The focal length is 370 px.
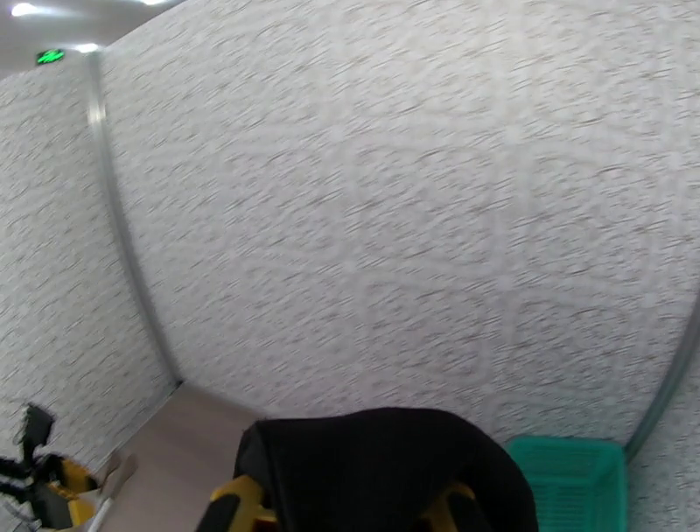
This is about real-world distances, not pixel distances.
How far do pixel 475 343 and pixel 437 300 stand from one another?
0.10 metres

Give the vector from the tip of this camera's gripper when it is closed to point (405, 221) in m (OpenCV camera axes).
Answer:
(0.081, -0.119, 0.433)

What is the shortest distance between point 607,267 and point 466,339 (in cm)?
25.5

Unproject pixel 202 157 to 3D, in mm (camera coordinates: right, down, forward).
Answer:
(-267, -210, 619)

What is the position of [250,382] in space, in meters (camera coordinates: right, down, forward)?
(-0.232, 0.269, 0.840)

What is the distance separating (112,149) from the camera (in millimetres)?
715

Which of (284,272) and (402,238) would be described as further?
(284,272)

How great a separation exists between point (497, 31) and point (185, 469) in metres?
0.99

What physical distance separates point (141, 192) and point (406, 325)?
2.094 feet

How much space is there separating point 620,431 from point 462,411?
34.8 centimetres

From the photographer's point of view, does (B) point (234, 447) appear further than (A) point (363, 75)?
Yes

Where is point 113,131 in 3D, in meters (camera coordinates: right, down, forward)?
(-0.560, -0.333, 0.692)

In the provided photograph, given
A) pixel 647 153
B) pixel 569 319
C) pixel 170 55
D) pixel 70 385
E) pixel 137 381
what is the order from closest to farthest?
pixel 647 153 < pixel 569 319 < pixel 170 55 < pixel 70 385 < pixel 137 381

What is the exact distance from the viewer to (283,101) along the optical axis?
0.52m

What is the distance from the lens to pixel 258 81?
1.694ft

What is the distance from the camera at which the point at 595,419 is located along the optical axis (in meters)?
0.52

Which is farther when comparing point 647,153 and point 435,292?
point 435,292

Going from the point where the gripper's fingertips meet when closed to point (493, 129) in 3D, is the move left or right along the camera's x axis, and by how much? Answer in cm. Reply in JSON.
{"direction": "right", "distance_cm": 18.5}

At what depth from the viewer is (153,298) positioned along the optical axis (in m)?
0.87

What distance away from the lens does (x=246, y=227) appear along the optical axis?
64.4 centimetres

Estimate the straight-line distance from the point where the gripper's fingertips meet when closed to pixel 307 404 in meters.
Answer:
0.75

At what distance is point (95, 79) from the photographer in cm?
63.1

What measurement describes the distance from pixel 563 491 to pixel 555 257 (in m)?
0.47

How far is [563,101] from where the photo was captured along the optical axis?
362 mm

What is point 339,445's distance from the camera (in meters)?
0.08

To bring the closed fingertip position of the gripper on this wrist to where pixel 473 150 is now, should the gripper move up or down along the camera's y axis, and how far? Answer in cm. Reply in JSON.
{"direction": "up", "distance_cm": 20.5}

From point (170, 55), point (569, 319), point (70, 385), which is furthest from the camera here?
point (70, 385)
